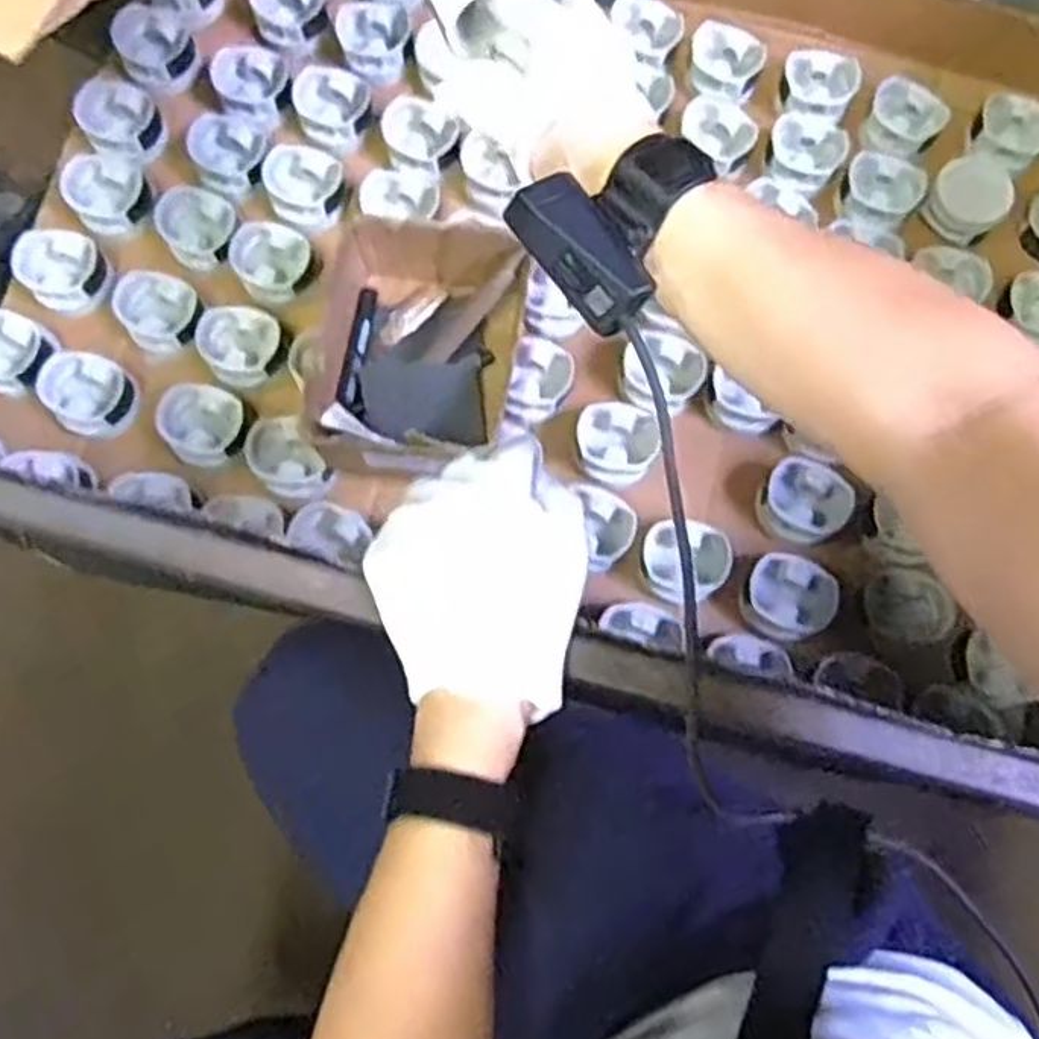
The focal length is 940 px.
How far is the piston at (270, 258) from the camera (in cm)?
91.4
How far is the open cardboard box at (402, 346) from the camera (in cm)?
82.2
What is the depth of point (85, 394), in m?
0.854
